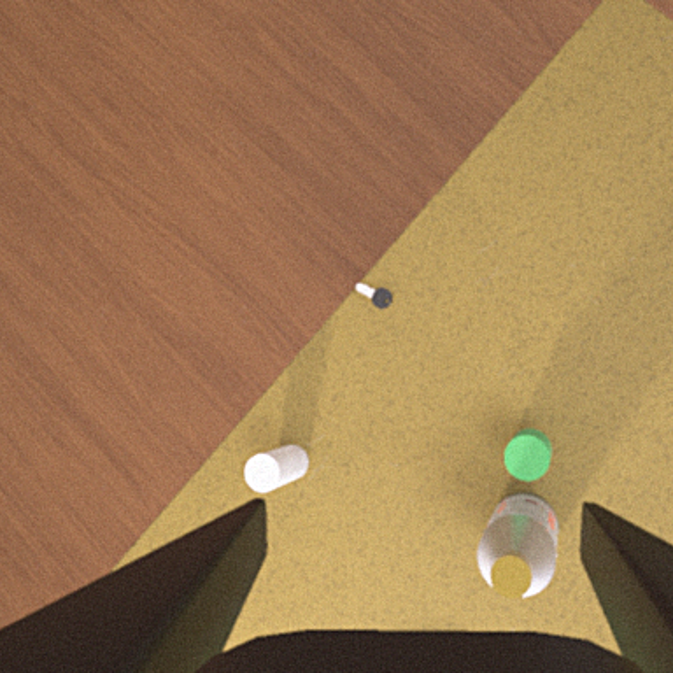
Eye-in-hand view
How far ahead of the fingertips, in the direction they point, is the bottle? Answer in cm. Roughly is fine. 29
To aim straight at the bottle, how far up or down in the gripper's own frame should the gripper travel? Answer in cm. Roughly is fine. 15 down
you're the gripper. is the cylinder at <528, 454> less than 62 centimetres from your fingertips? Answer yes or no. Yes
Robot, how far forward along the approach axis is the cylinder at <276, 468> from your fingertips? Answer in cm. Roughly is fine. 40
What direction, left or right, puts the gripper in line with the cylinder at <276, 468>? left
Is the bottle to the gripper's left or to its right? right
